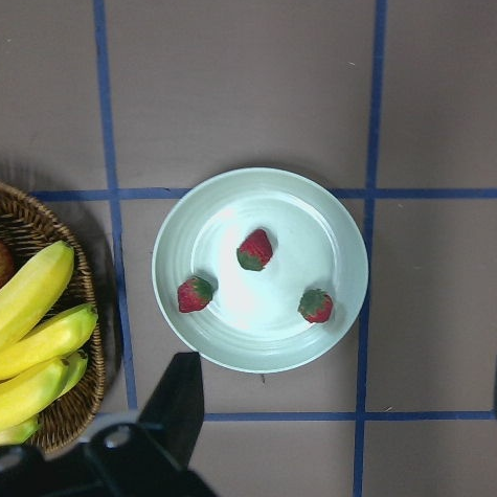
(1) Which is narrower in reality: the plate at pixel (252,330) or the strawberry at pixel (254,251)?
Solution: strawberry
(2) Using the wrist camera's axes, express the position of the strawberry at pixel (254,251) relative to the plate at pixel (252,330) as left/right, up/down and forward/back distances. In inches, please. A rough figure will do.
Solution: 0 right, 3 up, 2 back
